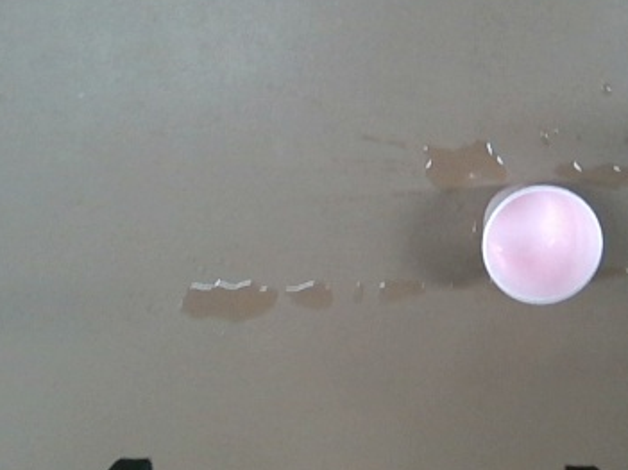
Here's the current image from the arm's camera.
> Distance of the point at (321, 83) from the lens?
50.7 centimeters
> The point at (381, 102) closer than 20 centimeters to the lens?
Nope
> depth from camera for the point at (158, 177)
54.0 centimeters
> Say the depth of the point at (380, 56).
49.7 centimeters
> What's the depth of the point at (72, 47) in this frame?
52.5 centimeters
